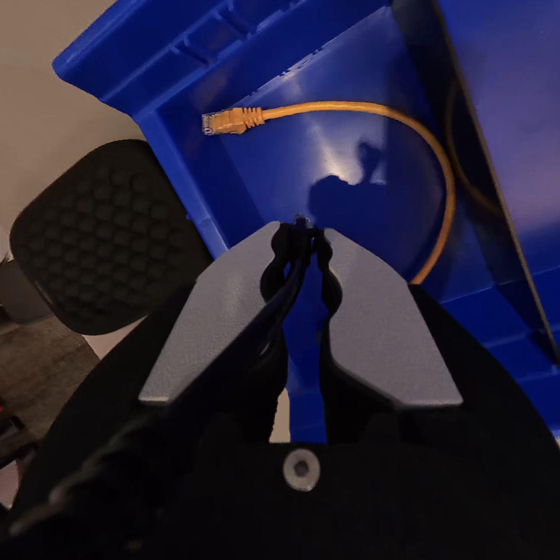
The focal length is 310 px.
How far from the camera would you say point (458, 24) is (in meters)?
0.149

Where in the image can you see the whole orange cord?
[354, 106]

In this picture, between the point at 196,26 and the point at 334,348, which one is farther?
the point at 196,26

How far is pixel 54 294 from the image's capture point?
29.2 centimetres

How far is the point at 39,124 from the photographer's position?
0.828 ft

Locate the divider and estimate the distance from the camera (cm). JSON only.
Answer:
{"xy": [454, 86], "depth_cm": 11.0}

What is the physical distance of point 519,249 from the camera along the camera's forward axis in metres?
0.117

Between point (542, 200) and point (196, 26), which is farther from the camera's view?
point (542, 200)

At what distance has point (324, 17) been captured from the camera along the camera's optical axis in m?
0.145

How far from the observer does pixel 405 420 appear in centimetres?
6.1

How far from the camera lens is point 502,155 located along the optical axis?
16.6cm

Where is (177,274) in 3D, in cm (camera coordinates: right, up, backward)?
(-7.7, 0.6, -24.5)

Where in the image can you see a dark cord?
(294, 269)

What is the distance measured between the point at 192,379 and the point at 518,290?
156 mm

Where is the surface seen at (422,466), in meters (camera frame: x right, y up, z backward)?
(0.023, -0.029, -0.050)

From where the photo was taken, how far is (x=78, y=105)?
23.7cm

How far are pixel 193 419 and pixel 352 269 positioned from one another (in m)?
0.061

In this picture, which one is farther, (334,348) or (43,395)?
(43,395)

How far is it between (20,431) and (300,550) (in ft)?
7.593
